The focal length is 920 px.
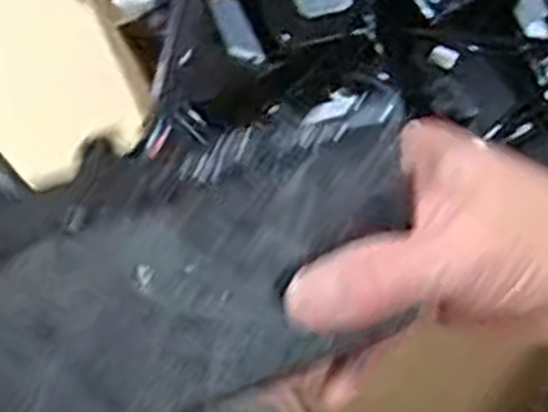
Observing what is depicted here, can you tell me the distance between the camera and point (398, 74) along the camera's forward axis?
2.575 feet

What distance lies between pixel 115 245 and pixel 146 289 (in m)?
0.018

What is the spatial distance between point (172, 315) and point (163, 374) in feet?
0.069

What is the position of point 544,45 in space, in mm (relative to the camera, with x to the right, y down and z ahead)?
(237, -140, 785)

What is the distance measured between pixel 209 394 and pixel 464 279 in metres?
0.094

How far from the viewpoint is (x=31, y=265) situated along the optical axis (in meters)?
0.293

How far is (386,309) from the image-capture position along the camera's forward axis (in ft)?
1.033

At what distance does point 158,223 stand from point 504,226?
0.387 feet

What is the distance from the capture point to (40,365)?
0.300m

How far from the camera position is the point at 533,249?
314mm

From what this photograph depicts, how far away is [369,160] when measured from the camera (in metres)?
0.318

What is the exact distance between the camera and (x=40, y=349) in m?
0.299

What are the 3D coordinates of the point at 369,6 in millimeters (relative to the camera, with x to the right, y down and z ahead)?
(82, -171, 781)

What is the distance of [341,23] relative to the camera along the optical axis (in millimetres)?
776

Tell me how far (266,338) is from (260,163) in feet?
0.200

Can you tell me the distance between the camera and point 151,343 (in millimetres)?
308

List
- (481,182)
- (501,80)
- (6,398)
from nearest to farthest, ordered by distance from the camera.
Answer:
(6,398), (481,182), (501,80)

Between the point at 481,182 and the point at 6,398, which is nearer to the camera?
the point at 6,398

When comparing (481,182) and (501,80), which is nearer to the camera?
(481,182)

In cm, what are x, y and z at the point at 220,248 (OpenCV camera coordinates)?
(-1.7, 1.3, 30.3)

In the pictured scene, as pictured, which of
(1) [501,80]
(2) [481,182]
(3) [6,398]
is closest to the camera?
(3) [6,398]

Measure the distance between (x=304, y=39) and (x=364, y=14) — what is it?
0.057 m

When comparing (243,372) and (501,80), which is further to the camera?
(501,80)
